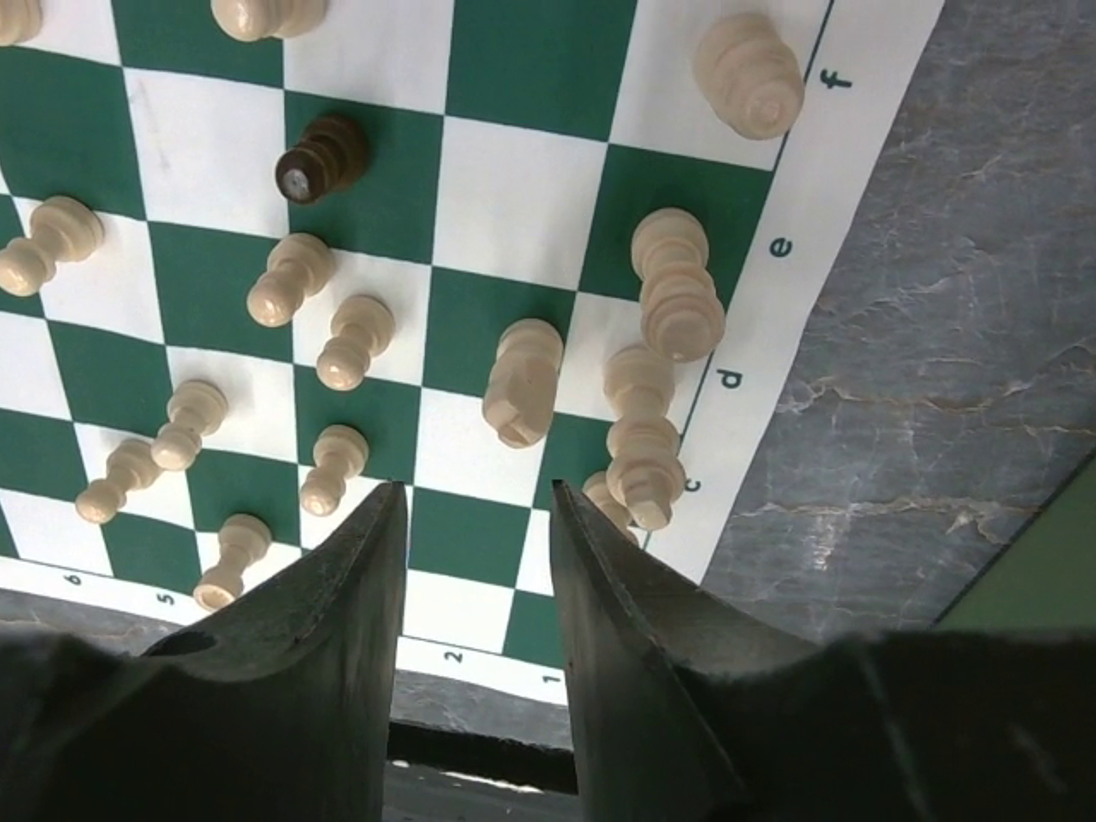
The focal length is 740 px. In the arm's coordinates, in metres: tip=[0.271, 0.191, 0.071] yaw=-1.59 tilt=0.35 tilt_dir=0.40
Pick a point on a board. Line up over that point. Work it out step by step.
Board: at (528, 103)
Where the gripper would land: (491, 438)
Gap right in the picture ≈ 0.004 m
Gap up in the picture ≈ 0.066 m
Picture right, in the arm's axes = (cos(yaw), sin(yaw)) = (cos(-1.59), sin(-1.59)) = (-0.019, -1.000)
Picture up, in the arm's axes = (-sin(yaw), cos(yaw)) = (1.000, -0.019)
Move = gap right × picture right + gap up × picture up = 0.004 × (-0.019, -1.000) + 0.066 × (1.000, -0.019) = (0.066, -0.005) m
Goal = tip + move = (0.271, 0.191) + (0.066, -0.005) = (0.337, 0.186) m
Distance to move = √(0.066² + (-0.005)²) = 0.066 m
Lined up to begin with (within 0.02 m)? 0.066 ≥ 0.02, so no
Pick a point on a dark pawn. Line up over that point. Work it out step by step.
Dark pawn: at (326, 163)
Where the gripper would land: (491, 438)
Gap right in the picture ≈ -0.036 m
Gap up in the picture ≈ 0.057 m
Picture right, in the arm's axes = (cos(yaw), sin(yaw)) = (cos(-1.59), sin(-1.59)) = (-0.019, -1.000)
Picture up, in the arm's axes = (-sin(yaw), cos(yaw)) = (1.000, -0.019)
Move = gap right × picture right + gap up × picture up = -0.036 × (-0.019, -1.000) + 0.057 × (1.000, -0.019) = (0.058, 0.035) m
Goal = tip + move = (0.271, 0.191) + (0.058, 0.035) = (0.329, 0.226) m
Distance to move = √(0.058² + 0.035²) = 0.068 m
Lined up to begin with (within 0.02 m)? 0.068 ≥ 0.02, so no
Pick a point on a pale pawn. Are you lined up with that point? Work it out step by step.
Pale pawn: at (69, 232)
Where the gripper would land: (491, 438)
Gap right in the picture ≈ -0.110 m
Gap up in the picture ≈ 0.036 m
Picture right, in the arm's axes = (cos(yaw), sin(yaw)) = (cos(-1.59), sin(-1.59)) = (-0.019, -1.000)
Picture up, in the arm's axes = (-sin(yaw), cos(yaw)) = (1.000, -0.019)
Move = gap right × picture right + gap up × picture up = -0.110 × (-0.019, -1.000) + 0.036 × (1.000, -0.019) = (0.038, 0.109) m
Goal = tip + move = (0.271, 0.191) + (0.038, 0.109) = (0.309, 0.300) m
Distance to move = √(0.038² + 0.109²) = 0.115 m
Lined up (within 0.02 m)? 0.115 ≥ 0.02, so no
